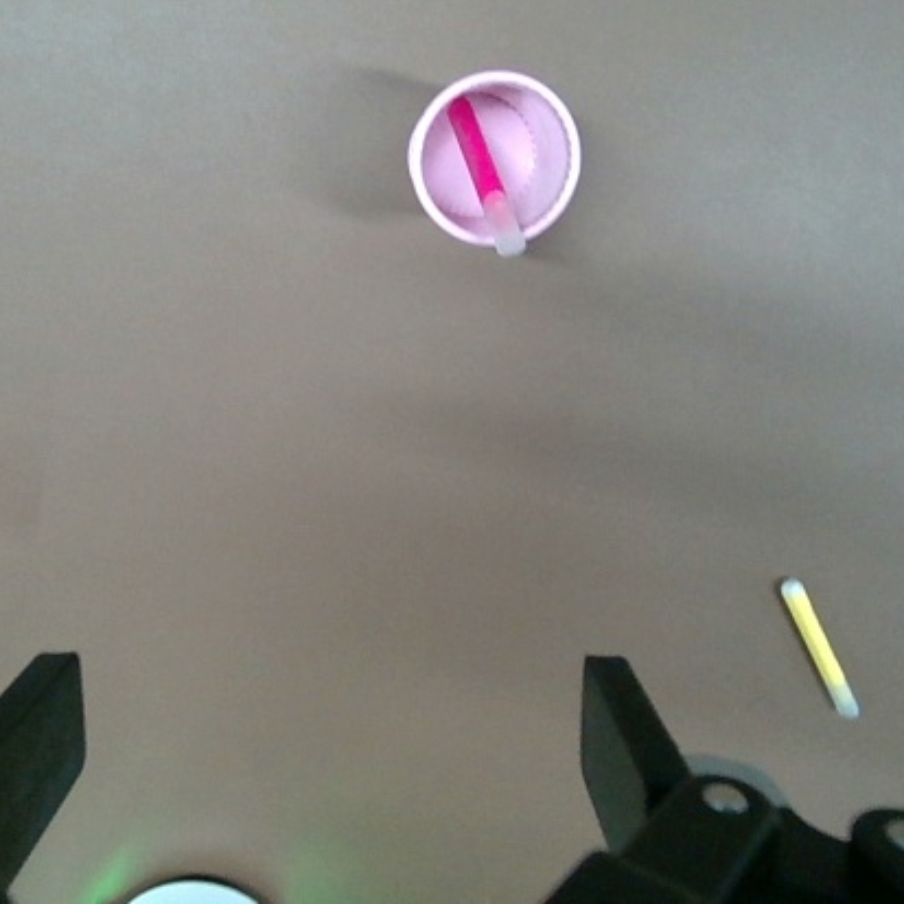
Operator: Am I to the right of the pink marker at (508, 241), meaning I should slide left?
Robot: no
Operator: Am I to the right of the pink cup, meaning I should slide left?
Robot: no
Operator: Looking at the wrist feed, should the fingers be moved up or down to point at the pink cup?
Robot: up
